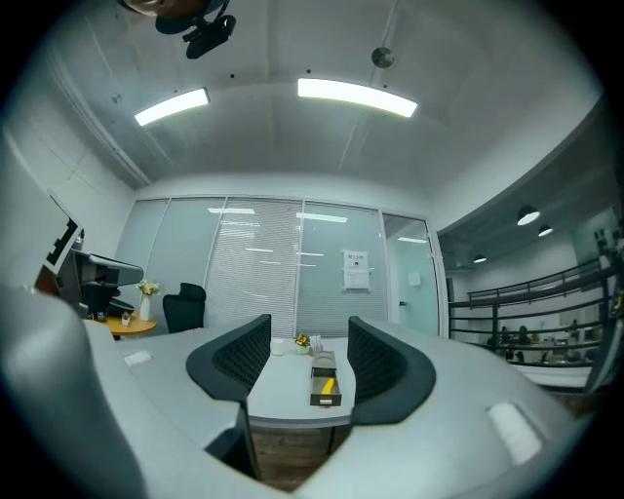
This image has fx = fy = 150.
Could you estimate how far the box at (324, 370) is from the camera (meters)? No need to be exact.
around 0.58 meters

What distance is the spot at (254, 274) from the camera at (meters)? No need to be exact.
around 1.57 meters

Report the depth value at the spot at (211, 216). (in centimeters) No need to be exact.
around 175 centimeters

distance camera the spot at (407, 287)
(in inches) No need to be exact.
around 90 inches

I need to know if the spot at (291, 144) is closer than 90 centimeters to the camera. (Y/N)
N

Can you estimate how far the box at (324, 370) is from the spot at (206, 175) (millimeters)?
around 2814 millimeters

